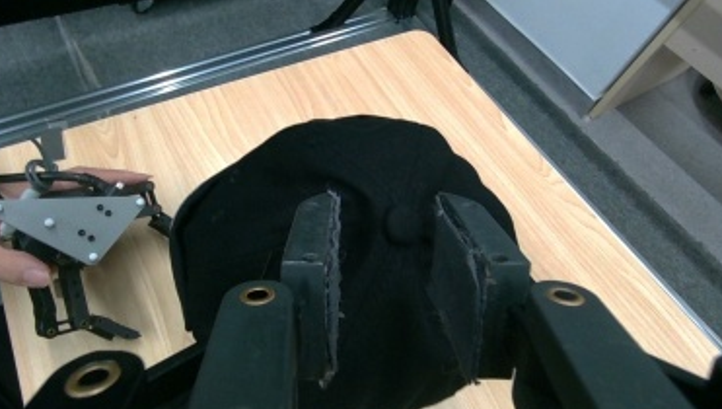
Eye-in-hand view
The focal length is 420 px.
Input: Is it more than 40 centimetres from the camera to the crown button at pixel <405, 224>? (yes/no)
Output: No
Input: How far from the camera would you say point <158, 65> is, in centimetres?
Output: Around 137.3 centimetres
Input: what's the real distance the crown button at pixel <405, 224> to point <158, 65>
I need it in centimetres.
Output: Around 146.6 centimetres
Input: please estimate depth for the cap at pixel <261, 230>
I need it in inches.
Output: Around 7.4 inches
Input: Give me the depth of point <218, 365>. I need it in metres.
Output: Around 0.054 metres
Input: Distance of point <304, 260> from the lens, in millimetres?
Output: Around 74 millimetres
